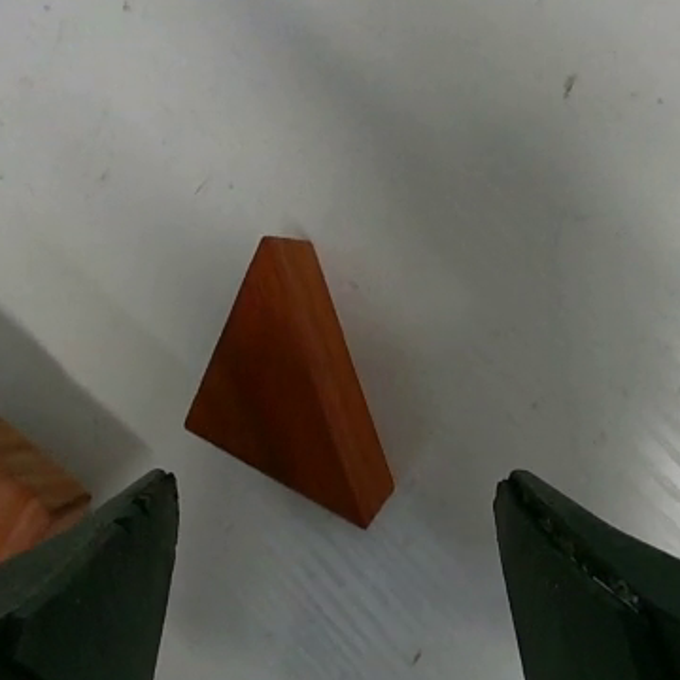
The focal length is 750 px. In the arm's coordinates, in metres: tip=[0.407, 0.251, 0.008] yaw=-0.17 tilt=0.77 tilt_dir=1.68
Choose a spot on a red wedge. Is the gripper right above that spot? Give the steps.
Red wedge: pixel (291, 386)
Spot straight below the gripper: (335, 490)
Offset right in the picture ~ -0.006 m
Offset up in the picture ~ 0.021 m
Picture right, in the arm's axes = (cos(yaw), sin(yaw)) = (cos(-0.17), sin(-0.17)) = (0.986, -0.169)
Picture up, in the arm's axes = (-sin(yaw), cos(yaw)) = (0.169, 0.986)
Move = offset right * picture right + offset up * picture up = -0.006 * (0.986, -0.169) + 0.021 * (0.169, 0.986) = (-0.002, 0.022) m
Goal = tip + move = (0.407, 0.251) + (-0.002, 0.022) = (0.405, 0.273) m
Length of the move = sqrt((-0.002)**2 + 0.022**2) = 0.022 m
Lined up (within 0.02 m)? 0.022 >= 0.02, so no
